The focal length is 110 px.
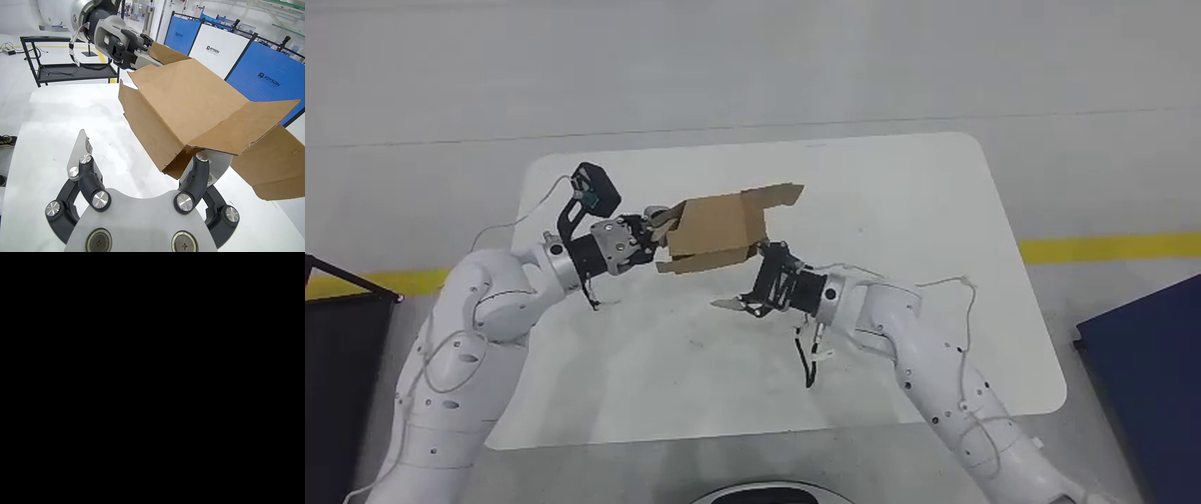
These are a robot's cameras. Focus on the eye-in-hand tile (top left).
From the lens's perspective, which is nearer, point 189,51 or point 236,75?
point 236,75

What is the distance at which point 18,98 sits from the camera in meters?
1.253

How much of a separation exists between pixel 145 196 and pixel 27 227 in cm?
20.6

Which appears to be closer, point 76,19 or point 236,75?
point 76,19

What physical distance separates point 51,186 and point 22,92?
68.55 inches

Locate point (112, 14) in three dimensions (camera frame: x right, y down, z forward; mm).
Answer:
(-46, -178, 173)

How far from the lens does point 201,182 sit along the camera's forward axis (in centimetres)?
6.6

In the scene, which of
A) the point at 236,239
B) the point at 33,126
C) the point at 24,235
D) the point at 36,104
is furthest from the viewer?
the point at 36,104

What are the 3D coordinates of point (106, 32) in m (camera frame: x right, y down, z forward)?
(-0.050, -0.132, 0.157)

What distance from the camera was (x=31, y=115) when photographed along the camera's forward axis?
324 millimetres

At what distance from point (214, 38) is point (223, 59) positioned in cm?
57.8

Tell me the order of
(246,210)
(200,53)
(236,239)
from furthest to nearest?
(200,53) → (246,210) → (236,239)

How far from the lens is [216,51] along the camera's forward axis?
2523mm

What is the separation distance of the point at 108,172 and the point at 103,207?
8.73 inches

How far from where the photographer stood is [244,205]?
0.255 m

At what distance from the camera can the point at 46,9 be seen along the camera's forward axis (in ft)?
0.585

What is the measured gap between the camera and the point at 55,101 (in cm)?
37.8

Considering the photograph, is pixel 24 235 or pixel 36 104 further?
pixel 36 104

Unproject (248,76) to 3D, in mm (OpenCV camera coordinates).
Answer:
(2157, -987, 2070)

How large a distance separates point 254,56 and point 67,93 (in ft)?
10.158

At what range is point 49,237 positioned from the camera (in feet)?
0.570

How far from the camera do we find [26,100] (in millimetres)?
1251

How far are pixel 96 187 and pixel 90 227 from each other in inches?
0.74
